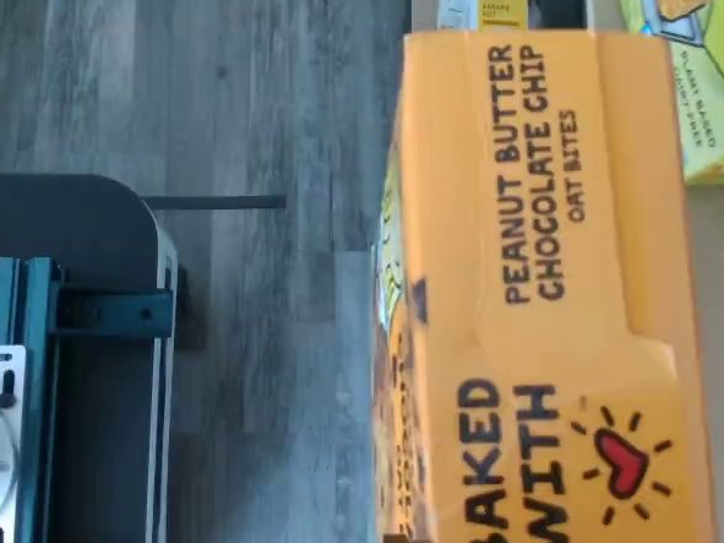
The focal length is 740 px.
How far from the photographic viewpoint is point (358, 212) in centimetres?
104.9

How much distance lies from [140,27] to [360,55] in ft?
1.067

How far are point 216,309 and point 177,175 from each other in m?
0.200

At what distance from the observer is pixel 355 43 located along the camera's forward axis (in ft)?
3.628

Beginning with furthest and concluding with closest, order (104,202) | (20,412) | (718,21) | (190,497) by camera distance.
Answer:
(190,497) → (104,202) → (20,412) → (718,21)

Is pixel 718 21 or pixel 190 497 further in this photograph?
pixel 190 497

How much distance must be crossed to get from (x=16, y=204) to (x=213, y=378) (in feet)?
1.256

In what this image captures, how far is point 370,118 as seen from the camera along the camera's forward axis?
108.1 centimetres

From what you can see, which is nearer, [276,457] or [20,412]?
[20,412]

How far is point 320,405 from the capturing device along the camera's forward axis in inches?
38.79

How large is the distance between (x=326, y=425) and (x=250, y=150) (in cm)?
40.3

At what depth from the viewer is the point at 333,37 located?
110.6cm

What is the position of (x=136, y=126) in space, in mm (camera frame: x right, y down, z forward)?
(-321, -205, 1061)

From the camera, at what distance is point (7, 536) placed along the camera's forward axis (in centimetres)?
55.7

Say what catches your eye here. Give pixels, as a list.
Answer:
- orange box [539, 305]

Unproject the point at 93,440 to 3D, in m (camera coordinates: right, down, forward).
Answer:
(-0.234, 0.148, 0.649)

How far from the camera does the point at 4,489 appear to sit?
1.829ft

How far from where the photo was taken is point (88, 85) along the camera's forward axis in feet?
3.519
